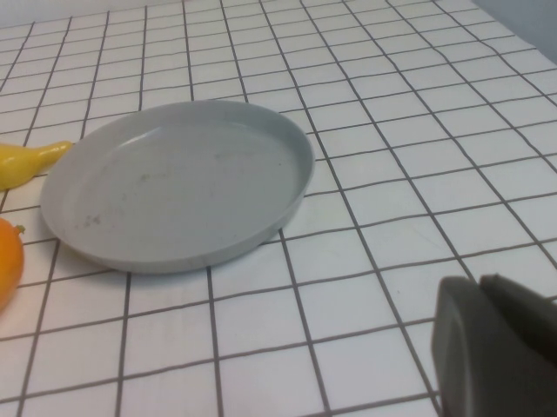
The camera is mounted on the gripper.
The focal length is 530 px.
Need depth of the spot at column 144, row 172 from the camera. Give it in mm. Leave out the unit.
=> 416
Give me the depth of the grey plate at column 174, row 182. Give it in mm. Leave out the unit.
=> 403
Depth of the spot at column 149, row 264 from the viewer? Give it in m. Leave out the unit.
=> 0.319
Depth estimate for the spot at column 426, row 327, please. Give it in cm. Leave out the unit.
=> 28.9
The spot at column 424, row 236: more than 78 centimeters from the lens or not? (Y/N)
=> N.
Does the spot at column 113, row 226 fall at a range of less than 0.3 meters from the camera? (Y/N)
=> N.
